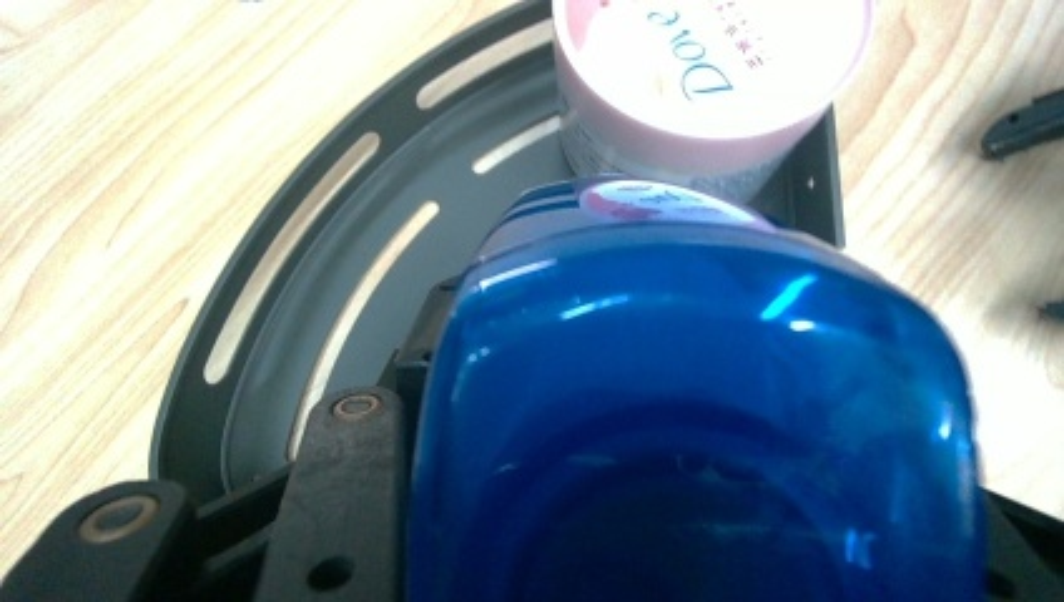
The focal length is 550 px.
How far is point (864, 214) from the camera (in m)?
0.22
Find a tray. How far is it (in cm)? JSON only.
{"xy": [375, 221], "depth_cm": 23.1}
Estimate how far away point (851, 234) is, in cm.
21.9
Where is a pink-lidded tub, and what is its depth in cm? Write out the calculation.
Position in the image: (698, 81)
Edge pixels: (563, 101), (831, 101)
Apparent size = 831 - 563 = 268 px
True size ≈ 8.0 cm
Depth = focal length · true size / apparent size = 550 · 8.0 / 268 = 16.4 cm
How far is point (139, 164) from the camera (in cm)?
24.7
